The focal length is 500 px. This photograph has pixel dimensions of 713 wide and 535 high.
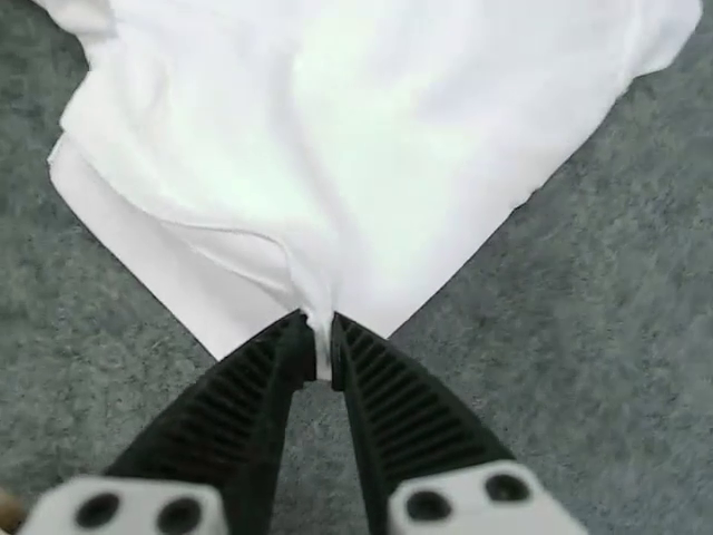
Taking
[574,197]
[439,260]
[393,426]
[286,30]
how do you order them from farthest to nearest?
[574,197], [439,260], [286,30], [393,426]

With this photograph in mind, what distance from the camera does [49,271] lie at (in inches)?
6.60

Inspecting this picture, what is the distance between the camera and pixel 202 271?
17.3cm

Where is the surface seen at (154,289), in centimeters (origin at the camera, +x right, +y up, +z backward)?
(-6.8, -1.0, -17.5)

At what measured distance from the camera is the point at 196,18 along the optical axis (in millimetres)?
158

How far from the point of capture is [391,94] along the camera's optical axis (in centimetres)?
17.9

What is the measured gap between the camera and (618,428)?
0.258 m

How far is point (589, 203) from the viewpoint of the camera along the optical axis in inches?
8.77

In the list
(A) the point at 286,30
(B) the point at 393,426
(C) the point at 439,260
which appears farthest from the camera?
(C) the point at 439,260

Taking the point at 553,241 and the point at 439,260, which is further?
the point at 553,241

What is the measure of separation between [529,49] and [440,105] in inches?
1.62

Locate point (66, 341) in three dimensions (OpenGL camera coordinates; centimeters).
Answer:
(-9.7, -2.8, -17.4)

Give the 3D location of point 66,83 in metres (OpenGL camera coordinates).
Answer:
(-0.088, 0.055, -0.157)

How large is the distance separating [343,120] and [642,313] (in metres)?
0.175

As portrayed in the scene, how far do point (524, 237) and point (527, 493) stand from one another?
156 millimetres

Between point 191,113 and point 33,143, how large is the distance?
49 mm

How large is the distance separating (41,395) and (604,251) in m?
0.234

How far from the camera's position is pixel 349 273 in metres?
0.182

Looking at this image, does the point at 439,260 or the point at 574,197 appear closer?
the point at 439,260

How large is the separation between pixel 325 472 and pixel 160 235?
0.120m

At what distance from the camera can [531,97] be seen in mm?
191

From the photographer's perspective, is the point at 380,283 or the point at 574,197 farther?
the point at 574,197

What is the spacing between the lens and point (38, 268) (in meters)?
0.166
